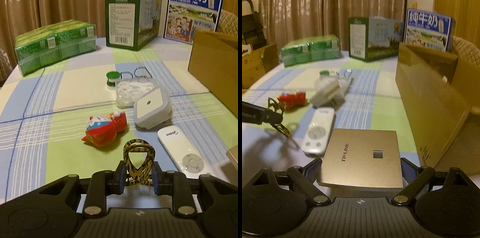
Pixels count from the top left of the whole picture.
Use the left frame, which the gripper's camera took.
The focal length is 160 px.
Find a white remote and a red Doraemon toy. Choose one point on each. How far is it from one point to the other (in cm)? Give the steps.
White remote: at (183, 152), depth ≈ 21.8 cm
Red Doraemon toy: at (105, 129), depth ≈ 20.8 cm
Gap in the image plane ≈ 11.2 cm
Depth gap = 21.8 − 20.8 = 1.0 cm
Distance = √(gap in the image plane² + depth gap²) = √(11.2² + 1.0²) = 11.2 cm
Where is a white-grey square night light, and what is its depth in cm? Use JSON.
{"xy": [151, 106], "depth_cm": 24.5}
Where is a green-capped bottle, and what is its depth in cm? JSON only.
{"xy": [113, 77], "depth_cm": 31.7}
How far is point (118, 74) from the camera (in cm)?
32.4
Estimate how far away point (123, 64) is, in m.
0.42
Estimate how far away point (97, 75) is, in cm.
37.9
